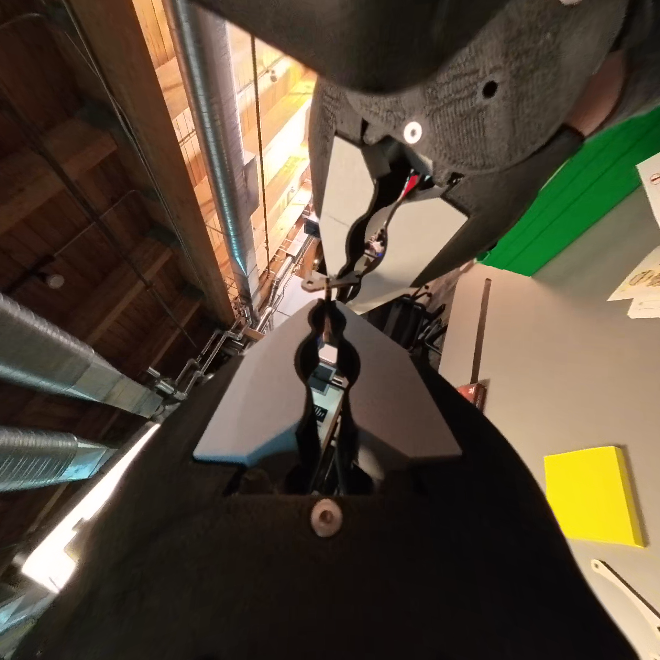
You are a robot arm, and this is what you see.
The surface at (86,62) — depth? I need it in meters. No need to be exact. Reply in plain English.
The camera sees the surface at (86,62) at a depth of 1.9 m.

Report the depth value at the surface at (152,106). I need it in meters. No need to be exact. Reply in plain English.
The image puts the surface at (152,106) at a depth of 2.1 m.

distance from camera to the surface at (147,265)? I need it in meters. No need to be exact. Reply in plain English.
Along the camera's viewing axis, the surface at (147,265) is 3.1 m out.

Now find how far the surface at (100,463) is from the surface at (135,375). I need it in meters. No need to be exact. Reply in plain English.
The distance from the surface at (135,375) to the surface at (100,463) is 1.1 m.

How far away from the viewer does the surface at (6,271) sit? I need it in meters. No need to be exact. Reply in plain English.
The camera is separated from the surface at (6,271) by 2.1 m.

Give me the range from the camera to the surface at (232,254). I need it in meters. No need to be exact. Reply in plain English.
The range from the camera to the surface at (232,254) is 3.9 m.

